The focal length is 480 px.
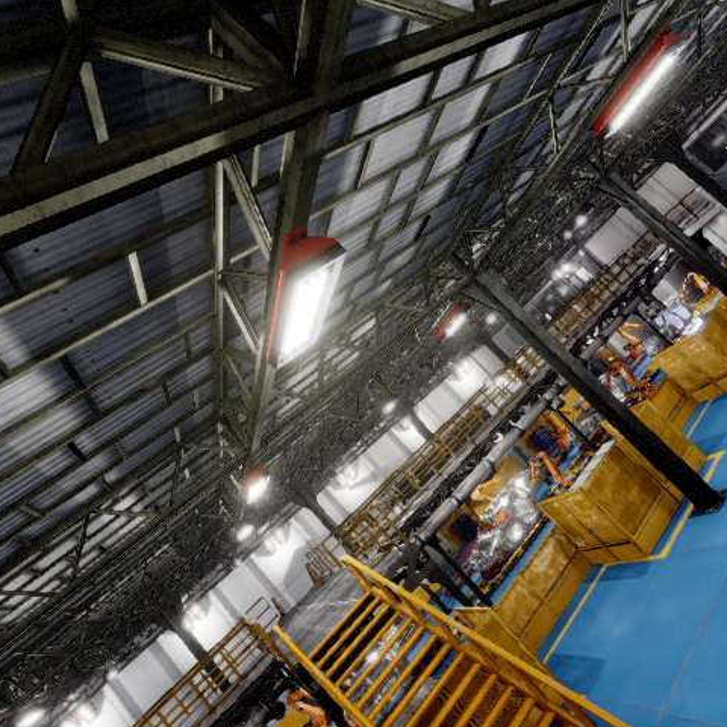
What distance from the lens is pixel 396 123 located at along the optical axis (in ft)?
20.6

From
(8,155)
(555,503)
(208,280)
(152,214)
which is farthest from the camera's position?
(555,503)

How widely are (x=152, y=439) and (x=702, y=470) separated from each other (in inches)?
558

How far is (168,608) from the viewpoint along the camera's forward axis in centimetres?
2056

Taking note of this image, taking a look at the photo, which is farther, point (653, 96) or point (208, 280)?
point (653, 96)

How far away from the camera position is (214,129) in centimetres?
271

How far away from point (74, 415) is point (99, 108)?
407 cm

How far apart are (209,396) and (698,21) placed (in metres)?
15.7

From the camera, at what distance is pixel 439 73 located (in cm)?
614

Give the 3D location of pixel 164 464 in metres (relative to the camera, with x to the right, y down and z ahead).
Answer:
(-4.13, 2.09, 9.88)

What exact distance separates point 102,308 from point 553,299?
49.2m

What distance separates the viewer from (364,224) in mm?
7937

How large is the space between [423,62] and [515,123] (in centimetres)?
718

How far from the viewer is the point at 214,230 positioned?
5.02 m

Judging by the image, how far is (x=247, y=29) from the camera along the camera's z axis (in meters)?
3.12

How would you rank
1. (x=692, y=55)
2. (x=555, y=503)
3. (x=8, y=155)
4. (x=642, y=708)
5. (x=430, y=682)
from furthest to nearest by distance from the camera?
(x=692, y=55), (x=555, y=503), (x=430, y=682), (x=642, y=708), (x=8, y=155)

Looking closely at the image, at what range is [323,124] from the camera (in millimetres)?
3278

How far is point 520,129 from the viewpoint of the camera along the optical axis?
1022 centimetres

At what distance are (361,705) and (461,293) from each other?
9.56m

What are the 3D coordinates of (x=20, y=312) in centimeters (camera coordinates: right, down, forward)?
(-297, -43, 416)

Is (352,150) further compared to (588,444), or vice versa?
(588,444)

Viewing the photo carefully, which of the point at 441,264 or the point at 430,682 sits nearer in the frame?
the point at 430,682

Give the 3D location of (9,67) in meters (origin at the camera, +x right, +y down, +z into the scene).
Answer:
(-1.90, -1.59, 2.64)
